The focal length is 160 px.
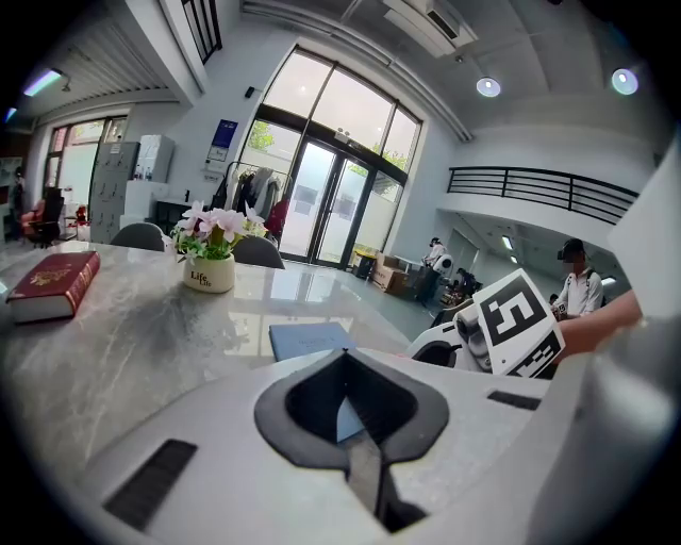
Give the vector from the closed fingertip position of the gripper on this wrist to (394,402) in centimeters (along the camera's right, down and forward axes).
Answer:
(1.5, 0.6, -5.2)

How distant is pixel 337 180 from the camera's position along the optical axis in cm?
303.0

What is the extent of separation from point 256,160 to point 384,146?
108.97 inches

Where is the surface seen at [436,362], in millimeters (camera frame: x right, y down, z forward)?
(121, 117, 171)

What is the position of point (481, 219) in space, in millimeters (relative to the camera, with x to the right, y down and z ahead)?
(3828, -1399, 3480)

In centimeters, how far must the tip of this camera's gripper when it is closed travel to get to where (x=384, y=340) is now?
27.8

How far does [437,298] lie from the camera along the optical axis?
3.905 metres

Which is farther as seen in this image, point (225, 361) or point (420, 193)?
point (420, 193)

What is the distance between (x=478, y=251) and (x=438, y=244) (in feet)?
11.839

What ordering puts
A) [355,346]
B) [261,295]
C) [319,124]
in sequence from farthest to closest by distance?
[319,124] > [261,295] > [355,346]

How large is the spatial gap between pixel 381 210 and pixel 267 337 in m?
3.879

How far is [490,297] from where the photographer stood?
12.5 centimetres

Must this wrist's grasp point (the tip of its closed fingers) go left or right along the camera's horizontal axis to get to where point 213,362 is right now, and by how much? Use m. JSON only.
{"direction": "left", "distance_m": 0.183}

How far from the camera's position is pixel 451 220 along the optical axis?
4143 millimetres

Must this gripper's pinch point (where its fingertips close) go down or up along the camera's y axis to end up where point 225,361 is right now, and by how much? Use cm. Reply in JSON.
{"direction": "down", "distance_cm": 7.3}

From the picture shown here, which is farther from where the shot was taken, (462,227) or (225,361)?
(462,227)

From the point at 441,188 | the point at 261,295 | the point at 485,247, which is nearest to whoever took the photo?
the point at 261,295

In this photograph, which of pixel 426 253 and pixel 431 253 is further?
pixel 426 253

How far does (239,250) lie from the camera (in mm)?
662

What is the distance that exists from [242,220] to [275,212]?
92.37 inches

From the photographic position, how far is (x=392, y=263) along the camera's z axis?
3.482 meters

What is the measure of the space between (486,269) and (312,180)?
665.6cm

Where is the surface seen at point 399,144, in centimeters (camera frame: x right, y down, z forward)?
(142.1, -311.5, 322.7)

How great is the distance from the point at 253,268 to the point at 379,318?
1.449ft

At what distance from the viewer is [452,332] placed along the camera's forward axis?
0.165 meters

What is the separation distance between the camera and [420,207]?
3.589m

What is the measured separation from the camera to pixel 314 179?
9.419ft
